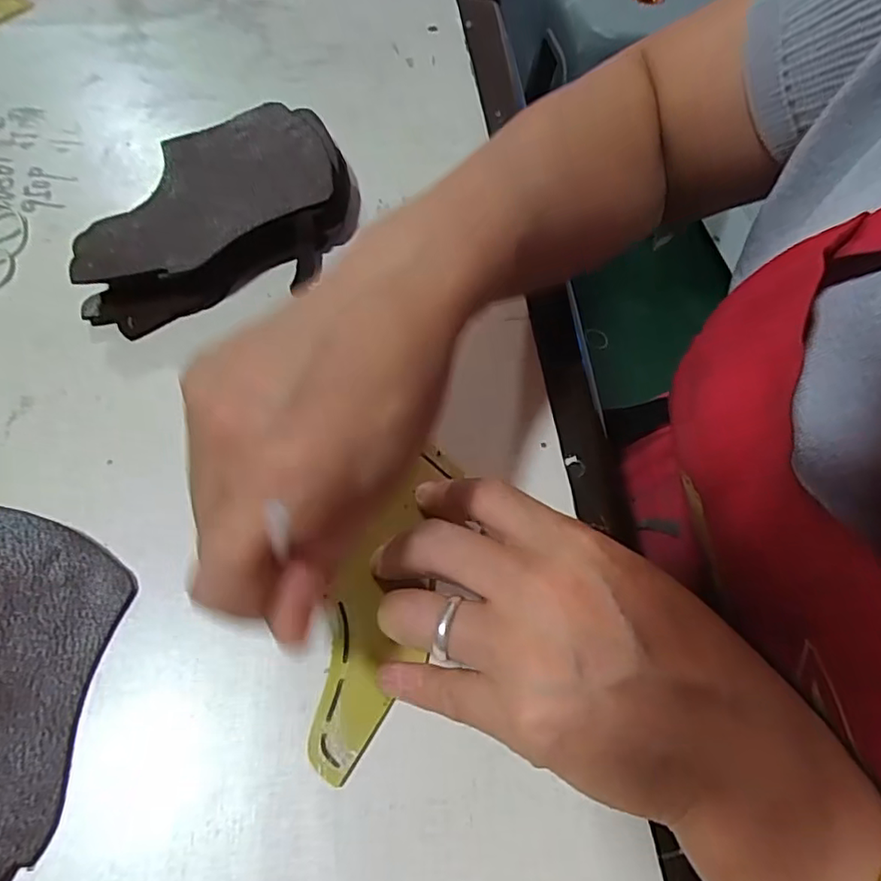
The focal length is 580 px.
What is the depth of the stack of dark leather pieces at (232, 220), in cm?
32.9
